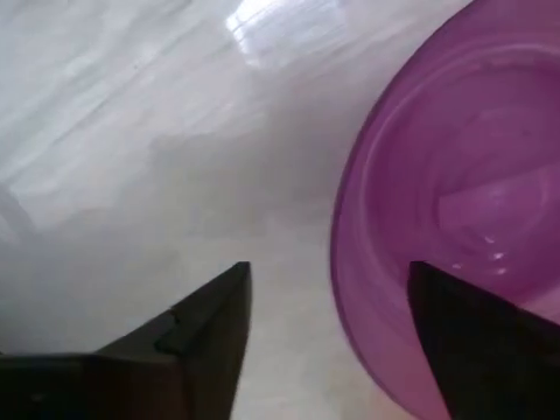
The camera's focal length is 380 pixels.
Roughly how far is the spot at x=69, y=28 from the spot at x=278, y=69 in the actual scene, in cm?
About 10.1 cm.
The spot at x=105, y=170 to the spot at x=76, y=219, how far, in cm?
About 3.5 cm.
need distance the spot at x=156, y=160 to the spot at x=37, y=22
Give it in cm.
About 8.3 cm.
Could you check which is nearer to the camera, the spot at x=69, y=28 or the spot at x=76, y=219?
The spot at x=69, y=28.
Distance of the spot at x=149, y=292 from the lens, in cm?
About 22.4 cm.
Is the separation between the spot at x=278, y=69 and the camera under 8 cm?
No.
